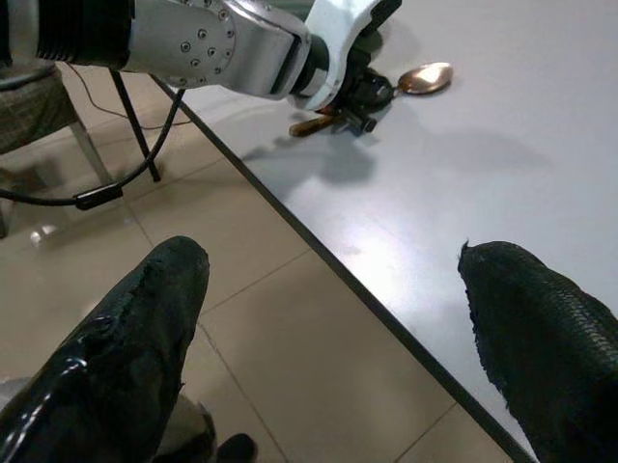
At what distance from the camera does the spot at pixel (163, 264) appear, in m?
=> Maybe 0.081 metres.
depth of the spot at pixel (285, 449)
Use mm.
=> 804 millimetres.
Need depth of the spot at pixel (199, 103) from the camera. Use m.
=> It's roughly 0.404 metres from the lens.
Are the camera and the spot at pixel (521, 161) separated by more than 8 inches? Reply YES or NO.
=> YES
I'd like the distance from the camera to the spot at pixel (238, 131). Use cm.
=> It's about 36.6 centimetres away.
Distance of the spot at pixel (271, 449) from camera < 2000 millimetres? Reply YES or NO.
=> YES
